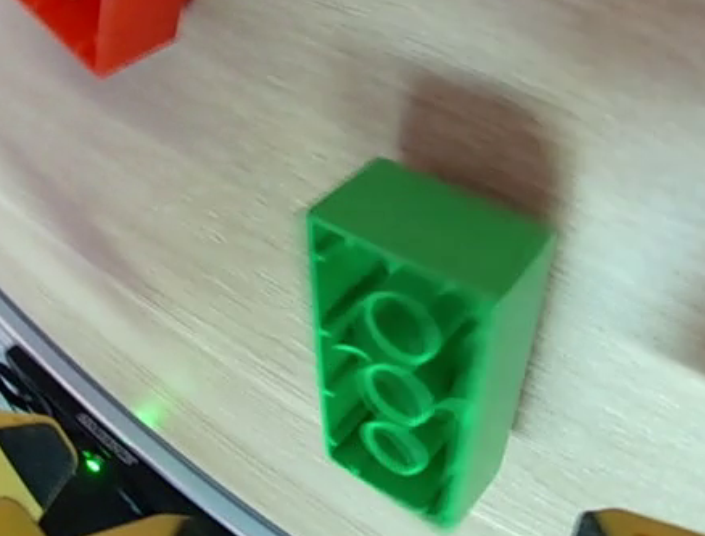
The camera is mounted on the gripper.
The camera sees the spot at pixel (475, 486) at a depth of 125 mm.
The distance from the camera to the spot at pixel (322, 522) is 225 mm.
From the viewpoint of this photo, the spot at pixel (556, 522) is 145 mm away.
The spot at pixel (174, 366) has a depth from the camera of 221 mm.
